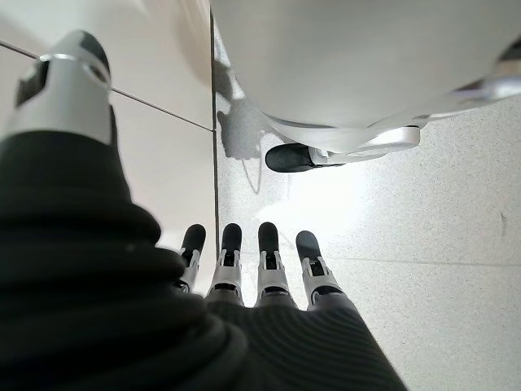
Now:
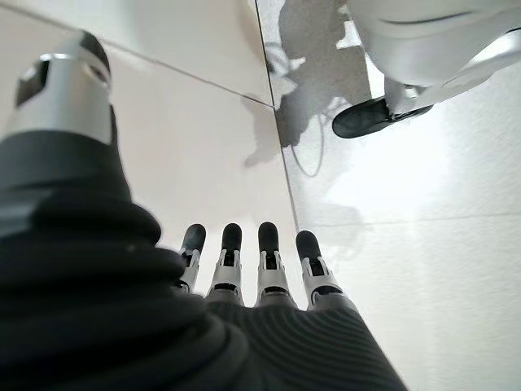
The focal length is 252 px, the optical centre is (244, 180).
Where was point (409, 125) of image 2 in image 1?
[327, 173]
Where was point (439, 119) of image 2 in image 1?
[351, 171]
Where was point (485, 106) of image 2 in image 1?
[387, 167]
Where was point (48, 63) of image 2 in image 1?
on the gripper
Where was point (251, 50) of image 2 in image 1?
[199, 71]
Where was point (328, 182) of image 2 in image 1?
[255, 211]
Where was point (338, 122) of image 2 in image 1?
[270, 156]
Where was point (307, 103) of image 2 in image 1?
[246, 134]
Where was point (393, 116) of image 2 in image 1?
[314, 163]
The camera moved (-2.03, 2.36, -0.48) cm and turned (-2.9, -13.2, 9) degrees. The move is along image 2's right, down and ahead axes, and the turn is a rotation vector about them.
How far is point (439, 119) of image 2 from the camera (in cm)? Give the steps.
In image 1: (351, 171)
Lens distortion: too large to triangulate
Depth by eye ~ 50.3 cm
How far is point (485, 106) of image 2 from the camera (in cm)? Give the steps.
In image 1: (387, 167)
Lens distortion: too large to triangulate
Depth by eye ~ 47.4 cm
